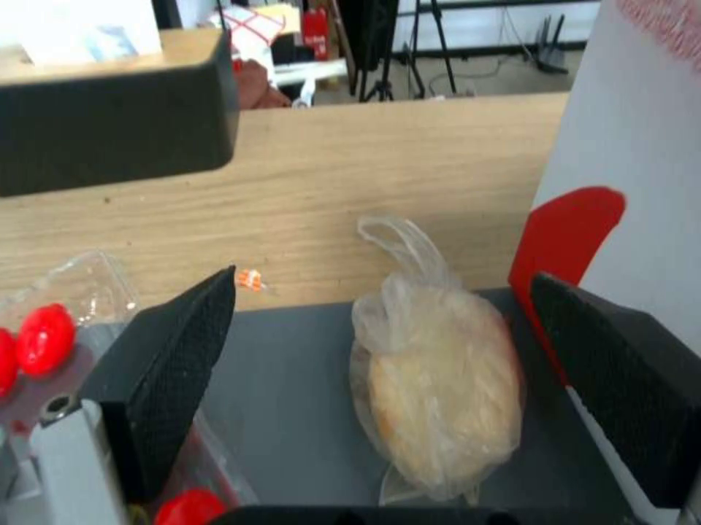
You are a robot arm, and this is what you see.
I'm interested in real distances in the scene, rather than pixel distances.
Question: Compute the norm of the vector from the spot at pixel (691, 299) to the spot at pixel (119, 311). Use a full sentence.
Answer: The spot at pixel (119, 311) lies at a distance from the spot at pixel (691, 299) of about 314 mm.

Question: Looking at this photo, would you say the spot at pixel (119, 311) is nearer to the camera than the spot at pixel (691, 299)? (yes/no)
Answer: No.

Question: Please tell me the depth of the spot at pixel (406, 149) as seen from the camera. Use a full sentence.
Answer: Seen from the camera, the spot at pixel (406, 149) lies at a depth of 371 mm.

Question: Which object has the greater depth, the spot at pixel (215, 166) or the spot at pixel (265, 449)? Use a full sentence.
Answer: In this photo, of the spot at pixel (215, 166) and the spot at pixel (265, 449), the more distant one is the spot at pixel (215, 166).

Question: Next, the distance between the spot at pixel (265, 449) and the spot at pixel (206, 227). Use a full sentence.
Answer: A string stretched from the spot at pixel (265, 449) to the spot at pixel (206, 227) would measure 173 mm.

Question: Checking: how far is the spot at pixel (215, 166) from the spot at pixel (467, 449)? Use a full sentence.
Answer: The real-world distance between the spot at pixel (215, 166) and the spot at pixel (467, 449) is approximately 307 mm.

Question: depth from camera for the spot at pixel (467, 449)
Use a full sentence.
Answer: The range from the camera to the spot at pixel (467, 449) is 155 mm.

